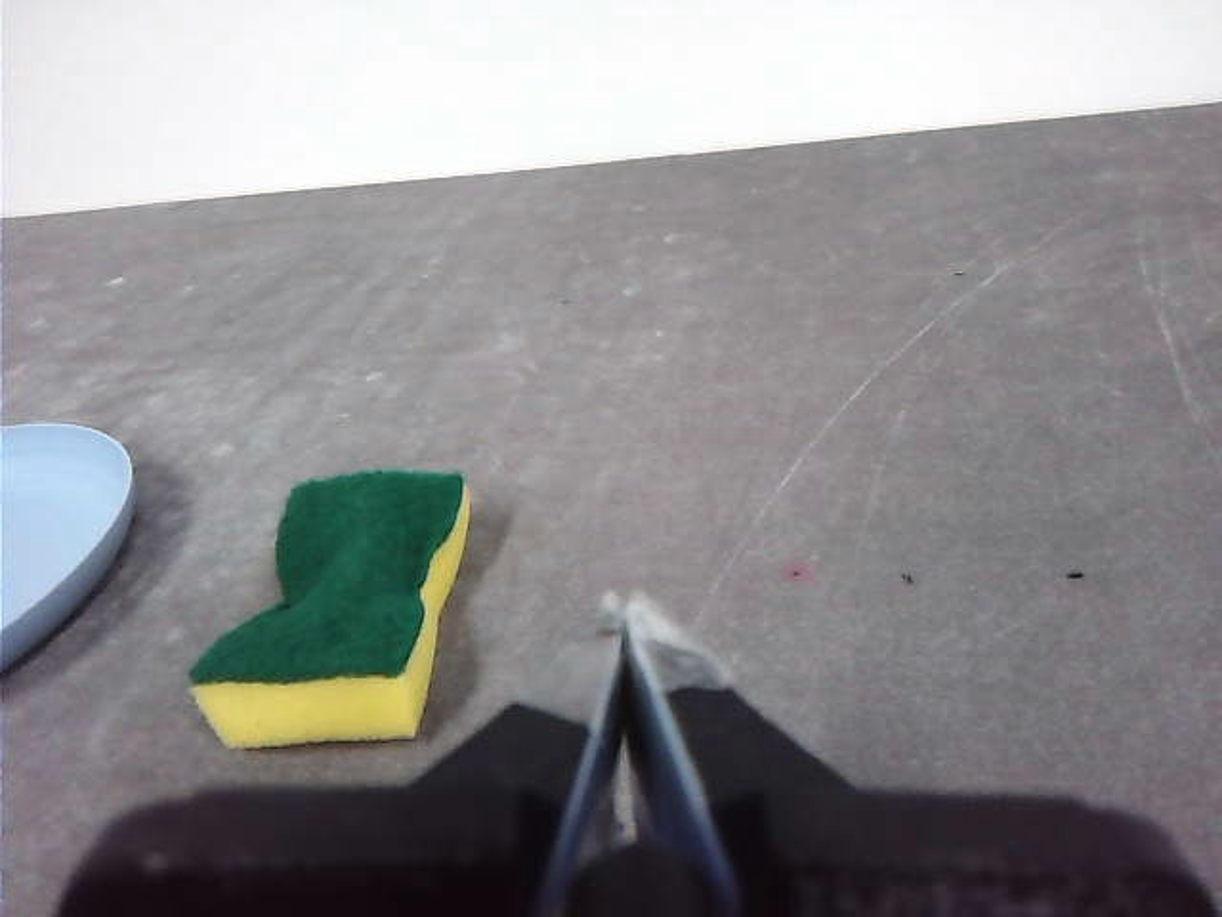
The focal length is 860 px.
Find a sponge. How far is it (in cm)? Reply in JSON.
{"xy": [333, 667], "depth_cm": 25.4}
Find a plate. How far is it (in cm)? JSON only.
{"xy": [65, 497], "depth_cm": 39.8}
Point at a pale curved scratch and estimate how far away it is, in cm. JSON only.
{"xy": [1003, 268], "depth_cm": 48.7}
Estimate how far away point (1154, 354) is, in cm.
39.4
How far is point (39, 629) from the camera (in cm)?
31.3
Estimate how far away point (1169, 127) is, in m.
0.650
